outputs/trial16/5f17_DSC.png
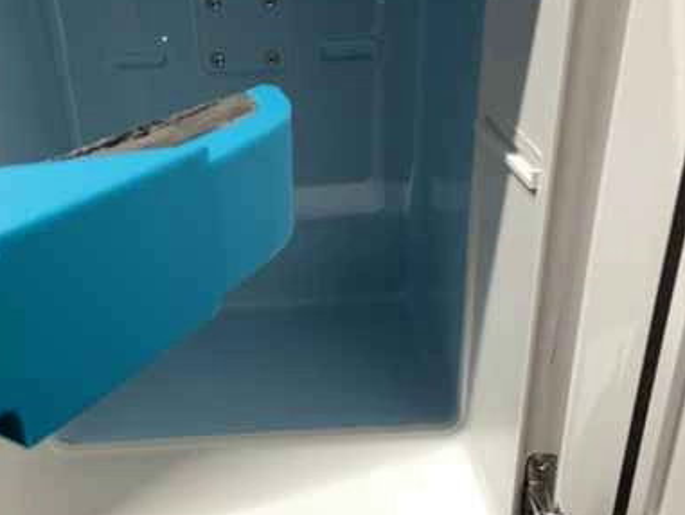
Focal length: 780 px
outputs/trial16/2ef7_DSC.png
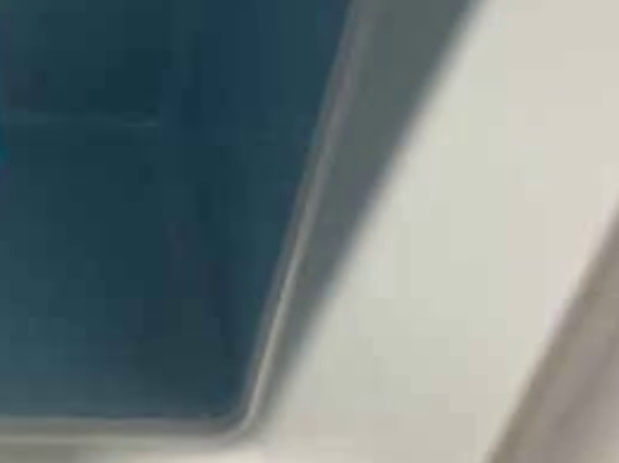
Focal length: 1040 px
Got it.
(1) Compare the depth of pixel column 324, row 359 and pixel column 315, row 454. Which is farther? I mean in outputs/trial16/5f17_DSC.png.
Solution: Pixel column 324, row 359.
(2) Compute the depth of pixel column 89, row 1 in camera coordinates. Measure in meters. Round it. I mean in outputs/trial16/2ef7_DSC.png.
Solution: 0.31 m.
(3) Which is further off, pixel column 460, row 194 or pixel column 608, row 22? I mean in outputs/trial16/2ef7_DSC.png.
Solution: Pixel column 460, row 194.
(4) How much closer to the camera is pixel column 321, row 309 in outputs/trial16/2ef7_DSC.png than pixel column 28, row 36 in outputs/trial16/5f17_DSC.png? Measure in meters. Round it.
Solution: 0.17 m.
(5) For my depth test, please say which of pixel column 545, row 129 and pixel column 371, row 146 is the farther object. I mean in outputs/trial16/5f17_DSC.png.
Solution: Pixel column 371, row 146.
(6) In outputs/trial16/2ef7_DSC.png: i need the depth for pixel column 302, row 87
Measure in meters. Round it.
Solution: 0.21 m.
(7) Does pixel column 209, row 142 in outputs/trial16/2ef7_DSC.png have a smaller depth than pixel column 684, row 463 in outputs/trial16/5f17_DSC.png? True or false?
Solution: False.
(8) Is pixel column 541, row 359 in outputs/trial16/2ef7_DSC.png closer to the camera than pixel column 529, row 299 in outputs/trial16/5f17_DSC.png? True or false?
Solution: True.
